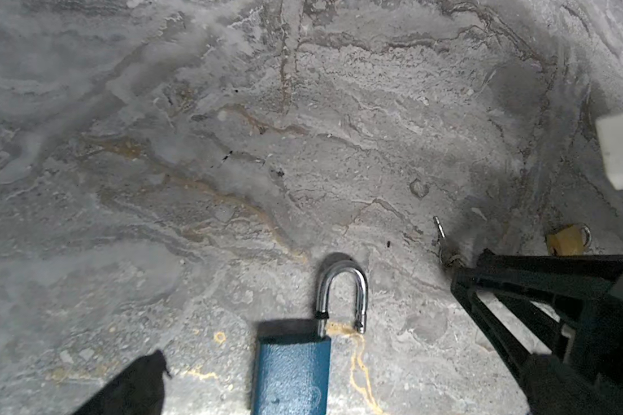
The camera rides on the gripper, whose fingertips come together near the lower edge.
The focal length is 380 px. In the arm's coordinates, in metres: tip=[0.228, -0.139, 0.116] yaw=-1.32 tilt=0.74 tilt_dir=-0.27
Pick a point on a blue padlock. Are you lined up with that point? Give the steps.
Blue padlock: at (295, 357)
Spot straight below the gripper: (254, 307)
Gap right in the picture ≈ 0.018 m
Gap up in the picture ≈ -0.021 m
Picture right, in the arm's axes = (cos(yaw), sin(yaw)) = (cos(-1.32), sin(-1.32)) = (0.248, -0.969)
Picture up, in the arm's axes = (-sin(yaw), cos(yaw)) = (0.969, 0.248)
Move = gap right × picture right + gap up × picture up = 0.018 × (0.248, -0.969) + (-0.021) × (0.969, 0.248) = (-0.016, -0.023) m
Target = tip + move = (0.228, -0.139) + (-0.016, -0.023) = (0.212, -0.162) m
Distance to move = √((-0.016)² + (-0.023)²) = 0.028 m
Lined up (within 0.02 m)? 0.028 ≥ 0.02, so no
